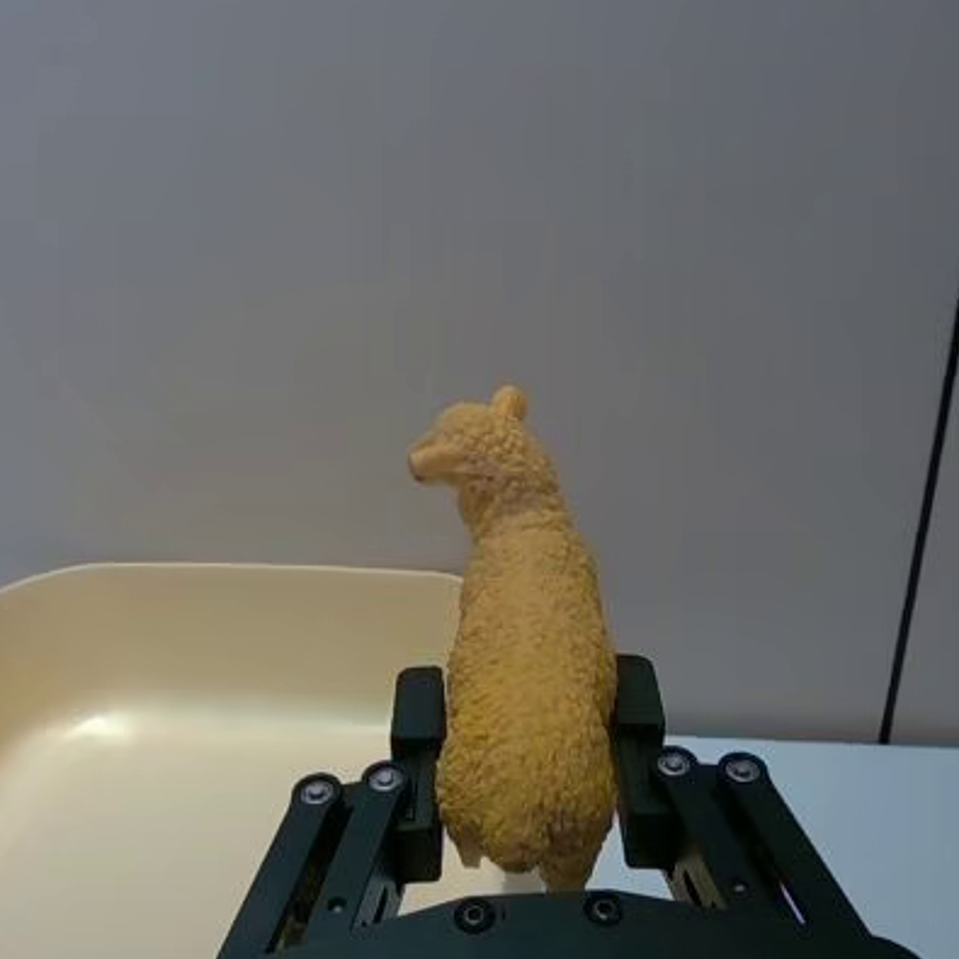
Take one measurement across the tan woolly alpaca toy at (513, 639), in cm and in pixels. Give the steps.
Physical span ≈ 2.8 cm
Opposite edges: (450, 645), (610, 632)
Span in the image = sqrt((610 - 450)^2 + (645 - 632)^2) = 161 px
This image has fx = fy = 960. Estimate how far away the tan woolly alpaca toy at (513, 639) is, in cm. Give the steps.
Distance = focal length * physical span / span in the image = 960 * 2.8 / 161 = 16.7 cm
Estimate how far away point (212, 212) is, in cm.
34.4
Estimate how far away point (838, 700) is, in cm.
42.1
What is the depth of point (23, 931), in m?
0.36
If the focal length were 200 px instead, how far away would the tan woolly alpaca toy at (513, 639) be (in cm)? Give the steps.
Distance = focal length * physical span / span in the image = 200 * 2.8 / 161 = 3.5 cm
